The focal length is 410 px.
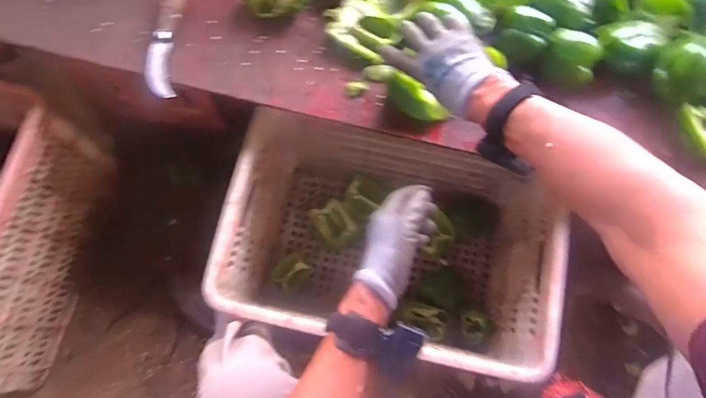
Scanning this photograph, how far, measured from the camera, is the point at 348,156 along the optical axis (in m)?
0.877

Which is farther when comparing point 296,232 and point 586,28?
point 296,232

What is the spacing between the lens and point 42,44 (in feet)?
2.192

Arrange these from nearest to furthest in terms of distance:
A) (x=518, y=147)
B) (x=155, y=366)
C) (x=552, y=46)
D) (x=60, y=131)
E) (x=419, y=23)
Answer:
(x=518, y=147) < (x=419, y=23) < (x=552, y=46) < (x=60, y=131) < (x=155, y=366)

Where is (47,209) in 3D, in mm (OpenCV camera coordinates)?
(-609, 21, 823)

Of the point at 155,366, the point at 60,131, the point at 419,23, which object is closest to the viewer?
the point at 419,23

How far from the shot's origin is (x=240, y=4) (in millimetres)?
690

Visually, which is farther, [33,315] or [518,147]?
[33,315]

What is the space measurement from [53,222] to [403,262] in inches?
30.65

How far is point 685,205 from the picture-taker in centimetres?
29.3

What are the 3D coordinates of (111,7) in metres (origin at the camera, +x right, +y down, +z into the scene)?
(-0.405, -0.321, 0.703)

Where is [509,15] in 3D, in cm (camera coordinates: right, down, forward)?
(24.7, -28.9, 65.5)

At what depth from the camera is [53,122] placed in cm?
79.5

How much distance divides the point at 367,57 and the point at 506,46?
22.8cm

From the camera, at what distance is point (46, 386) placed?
97.7cm

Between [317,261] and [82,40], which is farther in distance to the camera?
[317,261]

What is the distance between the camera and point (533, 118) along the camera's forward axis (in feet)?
1.346

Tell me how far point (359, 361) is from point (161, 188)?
862 millimetres

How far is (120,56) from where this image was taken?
25.95 inches

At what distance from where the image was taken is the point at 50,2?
702mm

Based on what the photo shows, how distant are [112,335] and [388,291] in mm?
853

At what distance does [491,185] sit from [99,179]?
35.40 inches
